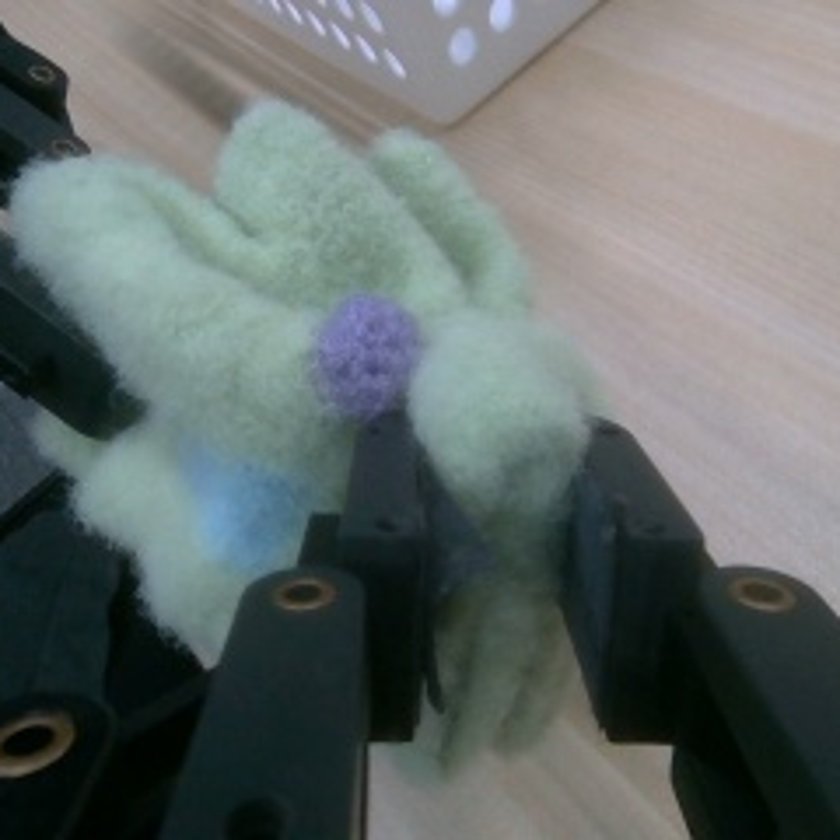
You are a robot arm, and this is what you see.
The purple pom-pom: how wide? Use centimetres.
1.2 centimeters
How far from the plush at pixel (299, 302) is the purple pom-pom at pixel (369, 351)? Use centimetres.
1.5 centimeters
